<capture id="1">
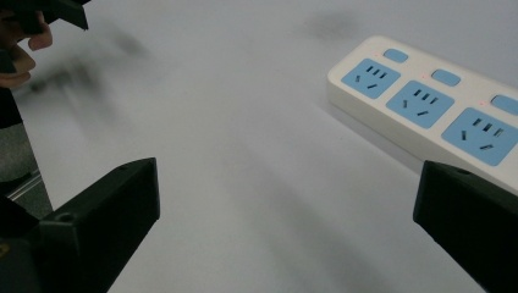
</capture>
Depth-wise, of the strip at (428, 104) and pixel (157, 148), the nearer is the strip at (428, 104).
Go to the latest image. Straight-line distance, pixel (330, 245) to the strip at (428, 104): 12.3 cm.
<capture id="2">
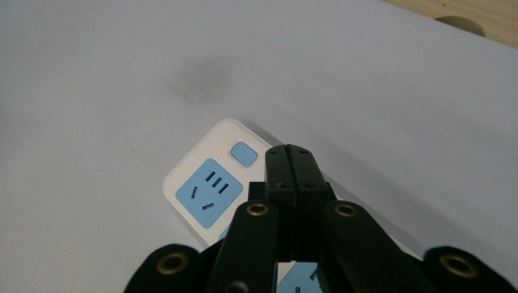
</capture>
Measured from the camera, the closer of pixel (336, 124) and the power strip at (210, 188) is the power strip at (210, 188).
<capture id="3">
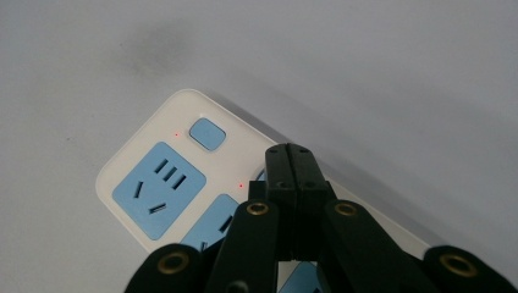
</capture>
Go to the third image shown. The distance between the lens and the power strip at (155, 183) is 11.9 cm.
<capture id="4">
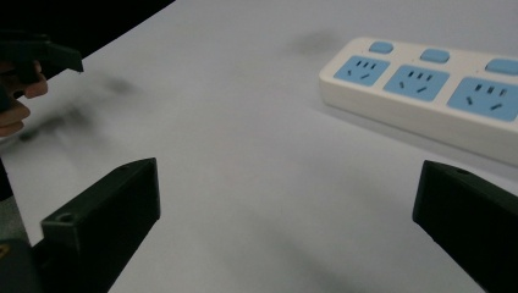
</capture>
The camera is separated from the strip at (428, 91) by 18.1 cm.
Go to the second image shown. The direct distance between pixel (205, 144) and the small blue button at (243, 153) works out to 2.8 cm.
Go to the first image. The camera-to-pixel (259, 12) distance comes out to 34.2 cm.
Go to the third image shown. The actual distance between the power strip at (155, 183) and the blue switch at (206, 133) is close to 3.2 cm.
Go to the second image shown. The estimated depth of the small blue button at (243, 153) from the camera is 17.3 cm.
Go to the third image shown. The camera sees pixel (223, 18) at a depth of 18.9 cm.
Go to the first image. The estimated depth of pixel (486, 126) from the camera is 17.1 cm.
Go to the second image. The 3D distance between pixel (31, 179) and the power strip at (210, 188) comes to 19.2 cm.
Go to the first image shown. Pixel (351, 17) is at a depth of 29.7 cm.
